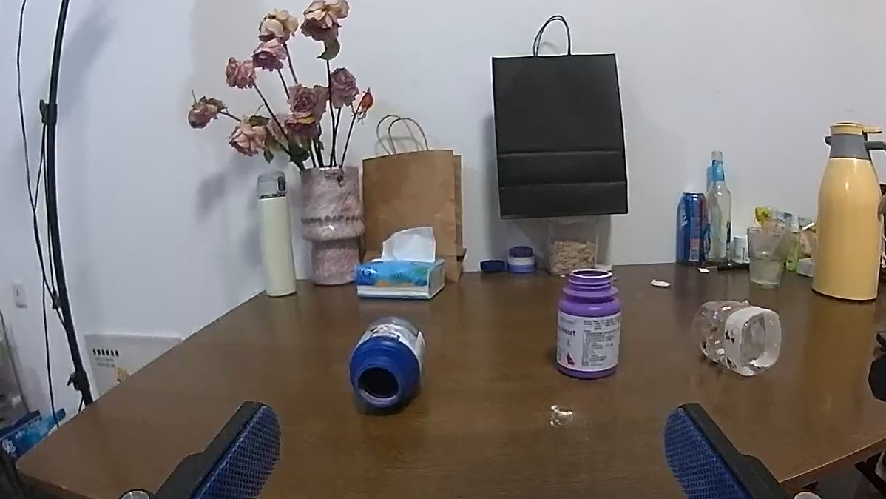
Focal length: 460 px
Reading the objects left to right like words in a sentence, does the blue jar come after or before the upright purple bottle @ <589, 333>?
before

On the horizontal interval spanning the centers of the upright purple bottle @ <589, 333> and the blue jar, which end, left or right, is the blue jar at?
left

